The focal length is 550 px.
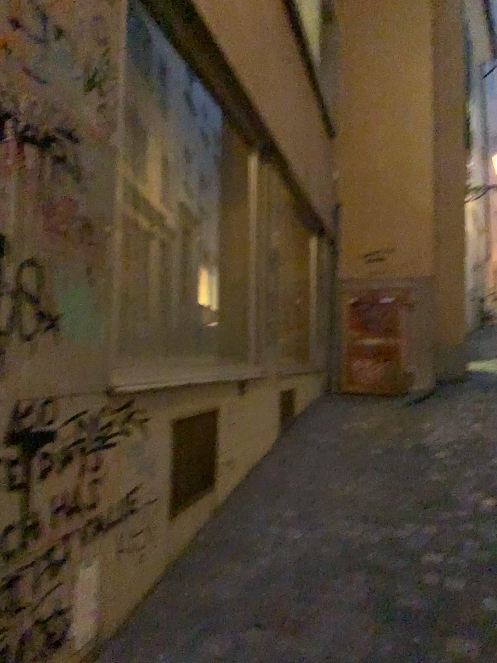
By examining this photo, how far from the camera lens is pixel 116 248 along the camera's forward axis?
229 centimetres

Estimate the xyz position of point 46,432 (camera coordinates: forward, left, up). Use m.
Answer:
(1.53, 0.56, -0.30)

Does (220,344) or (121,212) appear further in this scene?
(220,344)

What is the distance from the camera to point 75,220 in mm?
1706

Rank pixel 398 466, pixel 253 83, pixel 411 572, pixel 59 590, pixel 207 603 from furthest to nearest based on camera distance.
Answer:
pixel 398 466, pixel 253 83, pixel 411 572, pixel 207 603, pixel 59 590

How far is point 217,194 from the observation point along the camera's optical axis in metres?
3.59

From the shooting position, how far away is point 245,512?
2.93 meters

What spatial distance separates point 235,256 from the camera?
3758 millimetres

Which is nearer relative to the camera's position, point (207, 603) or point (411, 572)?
point (207, 603)

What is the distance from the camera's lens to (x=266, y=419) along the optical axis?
379 cm

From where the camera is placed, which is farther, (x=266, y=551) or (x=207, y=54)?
(x=207, y=54)

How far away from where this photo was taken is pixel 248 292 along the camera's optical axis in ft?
12.8

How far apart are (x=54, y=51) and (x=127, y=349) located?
3.57 feet

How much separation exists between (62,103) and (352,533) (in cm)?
217

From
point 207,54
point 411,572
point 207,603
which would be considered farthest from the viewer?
point 207,54

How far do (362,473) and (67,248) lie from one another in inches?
95.9

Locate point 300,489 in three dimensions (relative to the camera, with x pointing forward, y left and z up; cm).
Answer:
(321, -31, -96)

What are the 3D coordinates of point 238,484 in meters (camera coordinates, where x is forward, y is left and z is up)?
(3.37, 0.06, -0.97)

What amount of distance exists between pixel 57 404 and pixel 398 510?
6.51 ft

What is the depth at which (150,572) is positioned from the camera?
7.02 ft

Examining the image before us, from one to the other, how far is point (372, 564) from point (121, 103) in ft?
6.70

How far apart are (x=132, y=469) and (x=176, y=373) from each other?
1.58 ft

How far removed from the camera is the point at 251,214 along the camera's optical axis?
3.96m
